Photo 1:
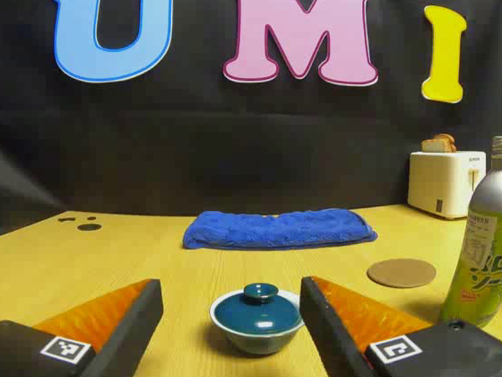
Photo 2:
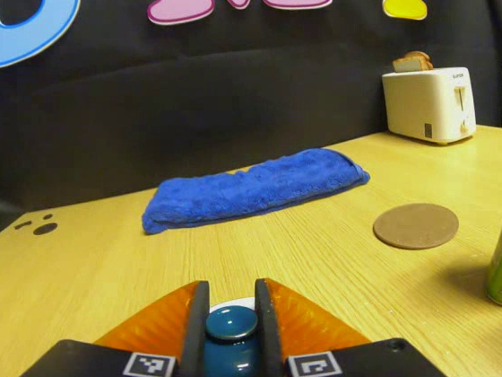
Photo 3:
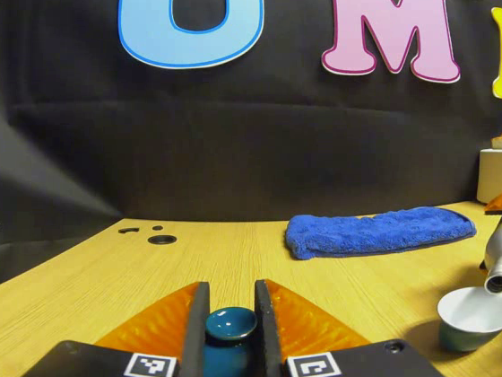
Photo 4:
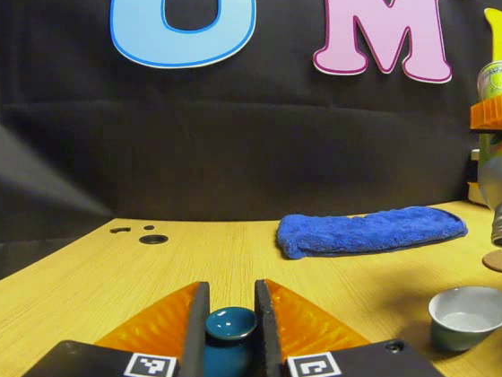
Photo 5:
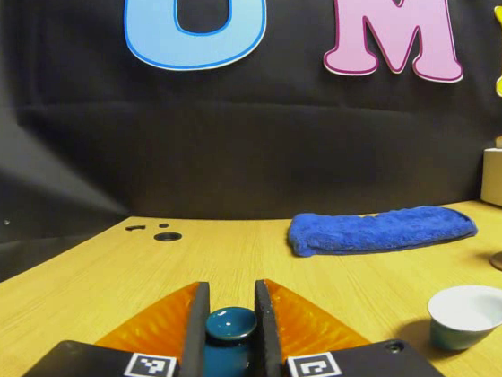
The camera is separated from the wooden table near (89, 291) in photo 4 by 30cm.
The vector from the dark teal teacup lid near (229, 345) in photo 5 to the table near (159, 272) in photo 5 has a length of 31cm.
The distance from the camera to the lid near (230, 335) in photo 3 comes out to 10cm.
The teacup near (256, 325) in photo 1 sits 18cm from the camera.
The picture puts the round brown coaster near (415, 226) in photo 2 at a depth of 27cm.
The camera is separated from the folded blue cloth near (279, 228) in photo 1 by 54cm.
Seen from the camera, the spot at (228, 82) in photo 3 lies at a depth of 51cm.
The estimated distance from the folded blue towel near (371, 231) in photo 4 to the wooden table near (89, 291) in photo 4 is 46cm.
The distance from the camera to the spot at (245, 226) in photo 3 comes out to 63cm.
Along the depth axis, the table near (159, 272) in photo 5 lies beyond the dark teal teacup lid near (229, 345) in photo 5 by 28cm.
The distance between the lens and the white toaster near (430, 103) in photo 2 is 48cm.
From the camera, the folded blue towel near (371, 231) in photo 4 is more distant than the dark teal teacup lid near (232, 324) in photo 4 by 37cm.
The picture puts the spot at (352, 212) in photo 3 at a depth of 66cm.
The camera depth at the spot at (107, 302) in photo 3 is 28cm.
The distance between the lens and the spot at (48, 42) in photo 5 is 44cm.
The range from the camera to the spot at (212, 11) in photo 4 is 45cm.
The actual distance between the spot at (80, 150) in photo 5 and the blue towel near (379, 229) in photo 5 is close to 65cm.
